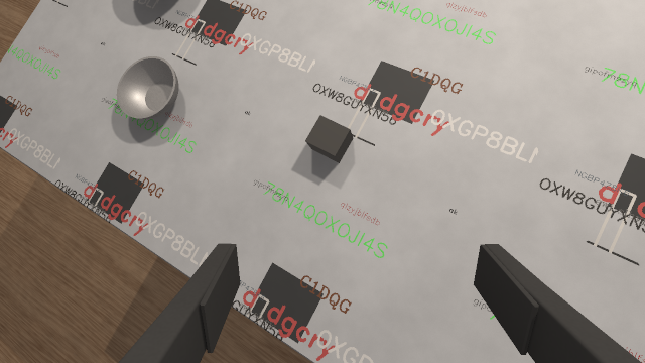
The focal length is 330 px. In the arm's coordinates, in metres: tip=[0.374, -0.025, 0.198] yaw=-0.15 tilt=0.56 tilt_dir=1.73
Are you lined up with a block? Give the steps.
Block: at (330, 138)
Where the gripper would land: (379, 253)
Gap right in the picture ~ -0.050 m
Gap up in the picture ~ 0.125 m
Picture right, in the arm's axes = (cos(yaw), sin(yaw)) = (cos(-0.15), sin(-0.15)) = (0.989, -0.149)
Picture up, in the arm's axes = (-sin(yaw), cos(yaw)) = (0.149, 0.989)
Move = gap right * picture right + gap up * picture up = -0.050 * (0.989, -0.149) + 0.125 * (0.149, 0.989) = (-0.031, 0.131) m
New position = tip + move = (0.374, -0.025) + (-0.031, 0.131) = (0.343, 0.106) m
Length of the move = sqrt((-0.031)**2 + 0.131**2) = 0.135 m
Lined up (within 0.02 m)? 0.135 >= 0.02, so no
